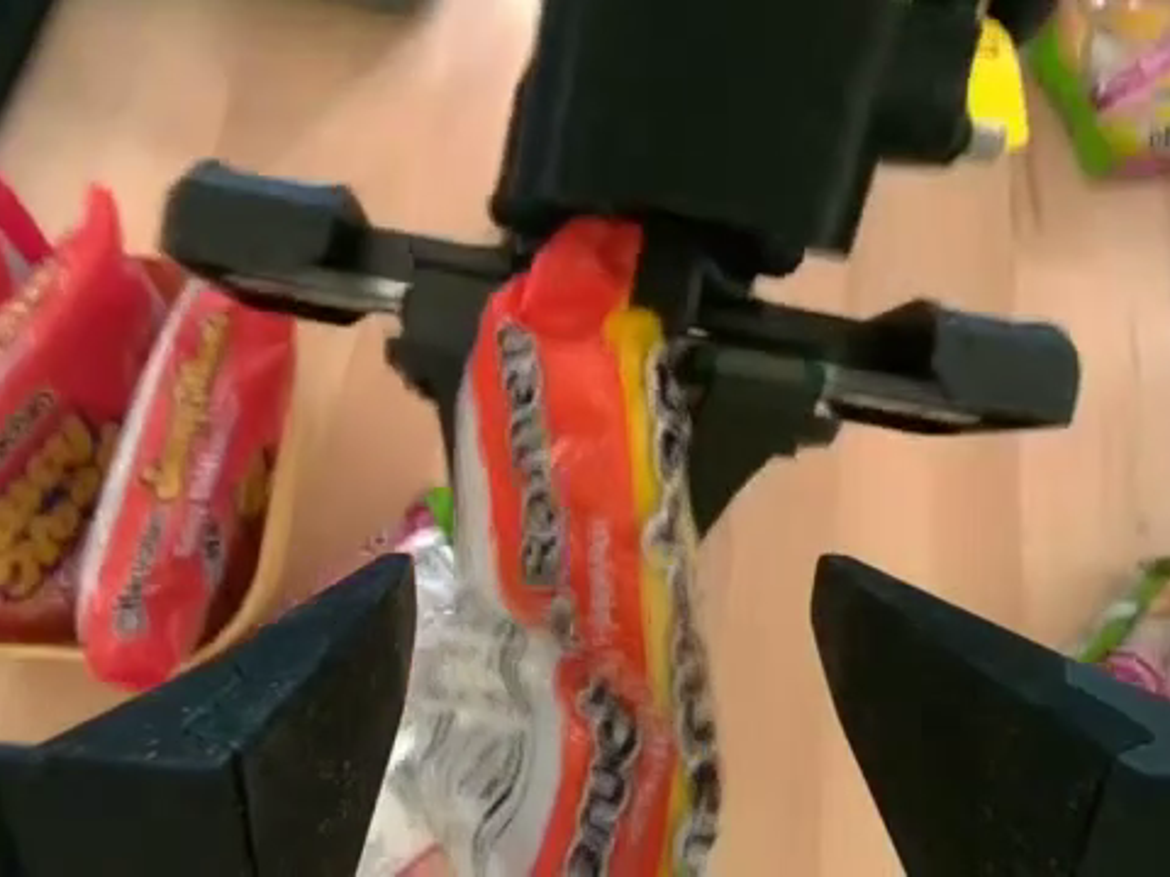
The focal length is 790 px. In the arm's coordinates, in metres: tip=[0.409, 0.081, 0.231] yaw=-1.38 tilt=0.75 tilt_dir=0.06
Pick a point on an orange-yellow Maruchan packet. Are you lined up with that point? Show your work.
Orange-yellow Maruchan packet: pixel (581, 585)
Where the gripper would land if lowered straight down: (611, 584)
Gap right in the image ≈ -0.005 m
Gap up in the image ≈ -0.002 m
Image right, in the arm's axes = (cos(yaw), sin(yaw)) = (cos(-1.38), sin(-1.38)) = (0.190, -0.982)
Image up, in the arm's axes = (-sin(yaw), cos(yaw)) = (0.982, 0.190)
Move = gap right × image right + gap up × image up = -0.005 × (0.190, -0.982) + (-0.002) × (0.982, 0.190) = (-0.003, 0.005) m
New position = tip + move = (0.409, 0.081) + (-0.003, 0.005) = (0.406, 0.086) m
Distance to move = √((-0.003)² + 0.005²) = 0.006 m
Lined up (within 0.02 m)? 0.006 < 0.02, so yes
